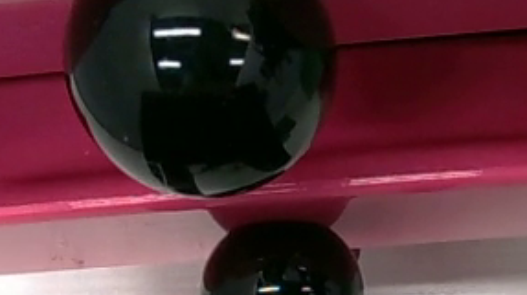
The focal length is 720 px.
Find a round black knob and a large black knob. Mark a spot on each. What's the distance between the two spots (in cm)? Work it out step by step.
Round black knob: at (283, 284), depth ≈ 12.1 cm
Large black knob: at (199, 46), depth ≈ 7.0 cm
Offset across the image ≈ 2.6 cm
Depth offset = 12.1 − 7.0 = 5.1 cm
Total distance = √(offset across the image² + depth offset²) = √(2.6² + 5.1²) = 5.7 cm
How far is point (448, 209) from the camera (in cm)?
13.1
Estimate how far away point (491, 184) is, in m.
0.117
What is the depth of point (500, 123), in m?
0.145
